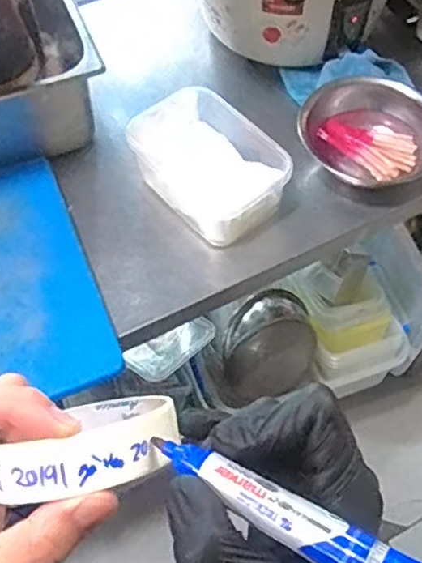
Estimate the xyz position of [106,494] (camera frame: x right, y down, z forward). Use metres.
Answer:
(-0.041, 0.084, 0.253)

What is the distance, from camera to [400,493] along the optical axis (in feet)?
4.60

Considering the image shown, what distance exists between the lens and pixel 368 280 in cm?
132.1

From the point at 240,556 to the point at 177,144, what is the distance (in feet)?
2.29

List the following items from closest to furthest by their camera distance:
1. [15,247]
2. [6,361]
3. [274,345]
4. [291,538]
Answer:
[291,538] < [6,361] < [15,247] < [274,345]

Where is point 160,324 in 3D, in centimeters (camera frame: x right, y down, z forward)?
(-6.1, 5.3, 78.4)

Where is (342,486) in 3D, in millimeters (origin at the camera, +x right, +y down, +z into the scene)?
(51, 79, 243)

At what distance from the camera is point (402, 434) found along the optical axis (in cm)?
150.3

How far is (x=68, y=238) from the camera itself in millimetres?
831

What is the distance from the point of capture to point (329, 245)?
0.85m

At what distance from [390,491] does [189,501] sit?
129.6cm

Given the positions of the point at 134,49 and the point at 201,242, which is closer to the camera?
the point at 201,242

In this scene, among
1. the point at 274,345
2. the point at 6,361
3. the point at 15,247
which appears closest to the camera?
the point at 6,361

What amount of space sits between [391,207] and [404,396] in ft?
2.79

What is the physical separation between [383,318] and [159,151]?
58.2 cm

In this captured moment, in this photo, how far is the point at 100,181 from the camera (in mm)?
887

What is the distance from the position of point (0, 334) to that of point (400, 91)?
60.3cm

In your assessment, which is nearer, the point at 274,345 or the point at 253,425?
the point at 253,425

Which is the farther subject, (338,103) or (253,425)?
(338,103)

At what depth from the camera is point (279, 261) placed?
2.719 ft

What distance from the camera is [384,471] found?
1.43 metres

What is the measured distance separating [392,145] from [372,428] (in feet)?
2.77

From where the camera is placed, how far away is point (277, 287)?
122.4 centimetres
